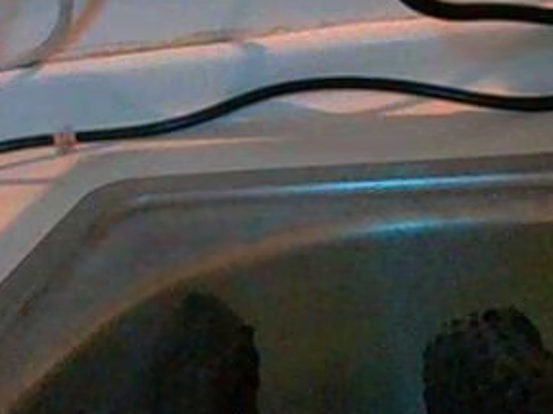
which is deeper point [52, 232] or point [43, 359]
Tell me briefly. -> I'd go with point [52, 232].
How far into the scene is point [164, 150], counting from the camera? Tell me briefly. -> Close to 35.2 cm.
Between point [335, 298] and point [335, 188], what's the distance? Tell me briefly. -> Straight line: 4.2 cm.
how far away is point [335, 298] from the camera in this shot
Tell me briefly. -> The depth is 25.8 cm.
